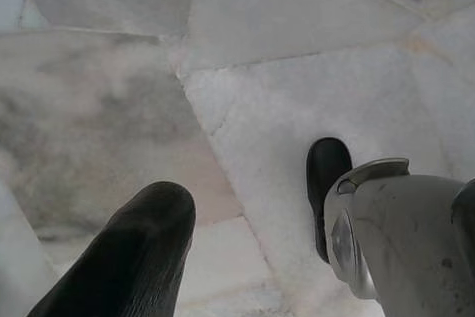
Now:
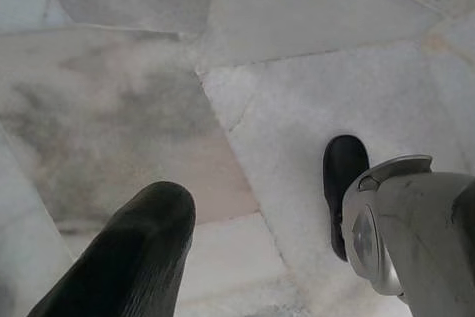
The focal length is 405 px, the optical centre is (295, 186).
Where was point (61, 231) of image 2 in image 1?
[40, 238]
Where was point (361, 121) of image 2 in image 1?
[344, 123]
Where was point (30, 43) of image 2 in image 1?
[5, 46]
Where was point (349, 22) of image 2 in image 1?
[330, 24]
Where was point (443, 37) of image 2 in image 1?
[424, 39]
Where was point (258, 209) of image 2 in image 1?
[242, 213]
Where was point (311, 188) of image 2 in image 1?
[295, 191]
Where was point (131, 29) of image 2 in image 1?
[110, 32]
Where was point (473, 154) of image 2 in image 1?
[455, 155]
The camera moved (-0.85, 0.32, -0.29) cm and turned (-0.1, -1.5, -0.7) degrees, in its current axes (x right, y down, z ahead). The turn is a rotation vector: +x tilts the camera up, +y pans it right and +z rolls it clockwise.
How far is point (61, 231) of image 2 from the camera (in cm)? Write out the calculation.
Same point in image 1: (40, 238)
Lens distortion: small
Corrected for the turn = (40, 238) rotated by (0.1, 1.5, 0.7) degrees = (54, 233)
Parallax in x = 54 - 61 = -7 px, too small to triangulate
Depth ≈ 59.6 cm
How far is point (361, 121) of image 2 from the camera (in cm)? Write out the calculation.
Same point in image 1: (344, 123)
Lens distortion: small
Corrected for the turn = (344, 123) rotated by (0.1, 1.5, 0.7) degrees = (356, 123)
Parallax in x = 356 - 361 = -5 px, too small to triangulate
Depth ≈ 57.7 cm
